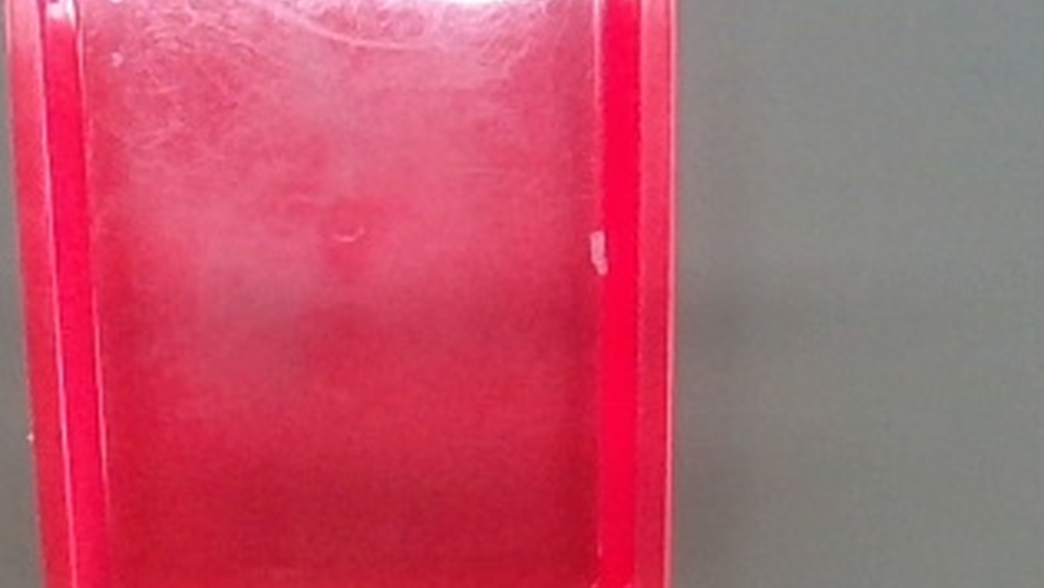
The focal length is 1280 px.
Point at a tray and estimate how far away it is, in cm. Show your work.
Pixel: (348, 127)
Edges: (26, 286), (673, 273)
Apparent size = √((673 − 26)² + (286 − 273)²) = 647 px
True size ≈ 26.5 cm
Distance from the camera = focal length × true size / apparent size = 1280 × 26.5 / 647 = 52.4 cm
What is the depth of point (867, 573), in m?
0.57
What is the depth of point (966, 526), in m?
0.56
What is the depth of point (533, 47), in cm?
53.1
